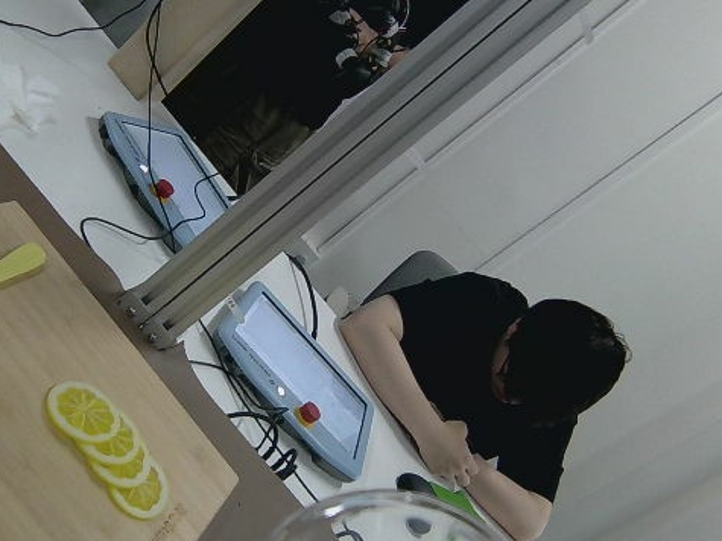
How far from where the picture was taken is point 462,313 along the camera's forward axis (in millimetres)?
1430

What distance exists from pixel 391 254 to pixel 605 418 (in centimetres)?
99.5

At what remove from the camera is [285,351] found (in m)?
1.077

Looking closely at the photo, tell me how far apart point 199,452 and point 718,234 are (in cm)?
226.5

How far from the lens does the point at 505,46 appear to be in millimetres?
563

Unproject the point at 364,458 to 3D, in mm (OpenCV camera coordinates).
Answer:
(4, 280, 1058)

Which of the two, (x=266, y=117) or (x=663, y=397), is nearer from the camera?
(x=266, y=117)

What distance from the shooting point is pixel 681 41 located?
227.4 centimetres

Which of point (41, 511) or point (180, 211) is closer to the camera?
point (41, 511)

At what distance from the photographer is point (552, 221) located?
249.4 centimetres

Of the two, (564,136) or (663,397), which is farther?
(663,397)

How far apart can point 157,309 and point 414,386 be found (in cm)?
72.6

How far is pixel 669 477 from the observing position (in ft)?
7.759

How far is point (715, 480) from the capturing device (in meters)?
2.310

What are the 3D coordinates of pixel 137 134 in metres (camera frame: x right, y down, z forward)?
(-0.366, -0.223, 1.127)

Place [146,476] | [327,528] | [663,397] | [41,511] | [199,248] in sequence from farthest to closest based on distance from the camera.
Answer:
[663,397] → [199,248] → [146,476] → [41,511] → [327,528]

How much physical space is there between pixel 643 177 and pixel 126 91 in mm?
1792

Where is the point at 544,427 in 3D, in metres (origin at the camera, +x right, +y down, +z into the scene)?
(0.374, 0.320, 1.466)

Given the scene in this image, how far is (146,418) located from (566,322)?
0.901 metres

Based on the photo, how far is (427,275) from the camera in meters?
1.847

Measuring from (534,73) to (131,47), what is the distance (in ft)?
4.999

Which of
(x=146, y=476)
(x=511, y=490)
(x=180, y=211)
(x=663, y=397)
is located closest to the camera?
(x=146, y=476)

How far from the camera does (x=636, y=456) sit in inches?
102.84
